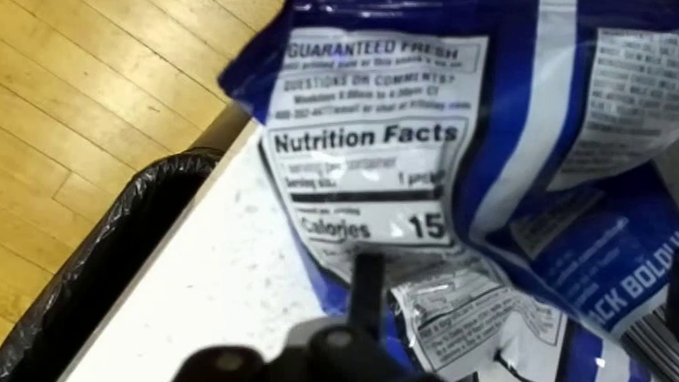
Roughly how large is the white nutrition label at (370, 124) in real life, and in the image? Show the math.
Real span ≈ 4.7 cm
Edges: (355, 245), (382, 32)
Apparent span = √((382 − 355)² + (245 − 32)²) = 215 px
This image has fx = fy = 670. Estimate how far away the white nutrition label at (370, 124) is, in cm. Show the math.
Depth = focal length × real span / apparent span = 670 × 4.7 / 215 = 14.6 cm
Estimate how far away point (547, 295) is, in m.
0.15
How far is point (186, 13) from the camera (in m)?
0.98
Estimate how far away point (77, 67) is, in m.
0.99
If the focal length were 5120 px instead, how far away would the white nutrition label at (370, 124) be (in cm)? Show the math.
Depth = focal length × real span / apparent span = 5120 × 4.7 / 215 = 111.9 cm
